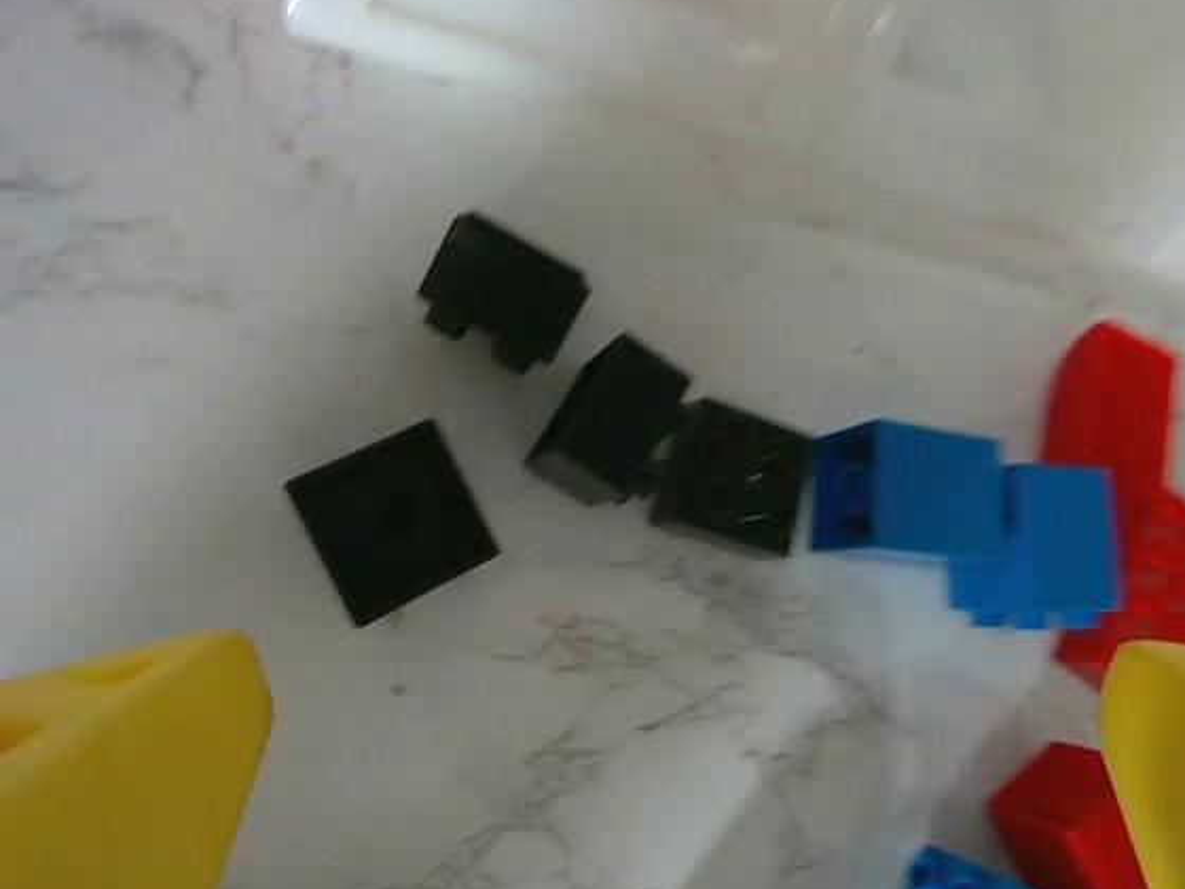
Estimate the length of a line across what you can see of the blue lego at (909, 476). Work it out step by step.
Real size ≈ 3.2 cm
Edge pixels: (906, 555), (912, 426)
Size in pixels = √((912 - 906)² + (555 - 426)²) = 129 px
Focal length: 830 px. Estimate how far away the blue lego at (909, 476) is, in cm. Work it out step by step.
Distance = focal length × real size / size in pixels = 830 × 3.2 / 129 = 20.6 cm
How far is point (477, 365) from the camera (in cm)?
20.0
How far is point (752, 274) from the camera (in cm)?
23.3
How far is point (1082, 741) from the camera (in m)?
0.246
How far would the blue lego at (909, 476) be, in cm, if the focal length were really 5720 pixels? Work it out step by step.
Distance = focal length × real size / size in pixels = 5720 × 3.2 / 129 = 141.9 cm
